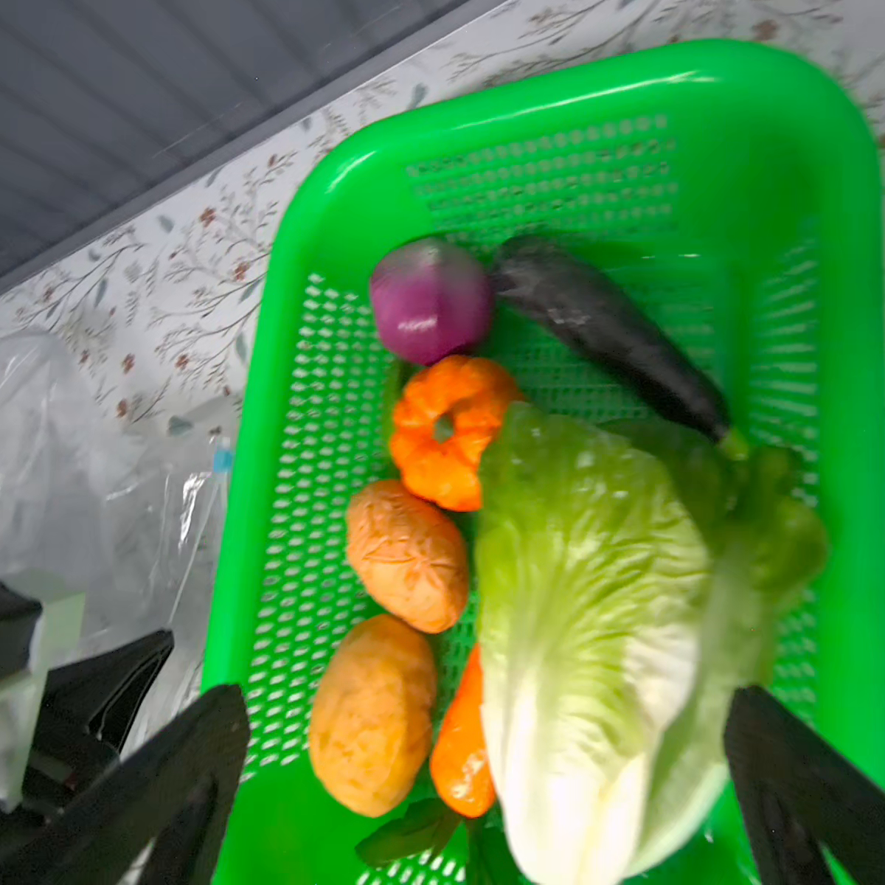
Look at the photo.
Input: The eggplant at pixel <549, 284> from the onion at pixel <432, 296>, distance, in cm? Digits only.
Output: 6.2
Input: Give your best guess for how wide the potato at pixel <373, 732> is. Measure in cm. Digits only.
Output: 6.4
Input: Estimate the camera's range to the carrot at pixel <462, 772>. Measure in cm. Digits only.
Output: 23.6
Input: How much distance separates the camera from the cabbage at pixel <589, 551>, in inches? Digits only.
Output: 7.0
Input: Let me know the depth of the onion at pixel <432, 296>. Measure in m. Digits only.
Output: 0.262
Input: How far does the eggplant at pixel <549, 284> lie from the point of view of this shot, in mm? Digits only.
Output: 258
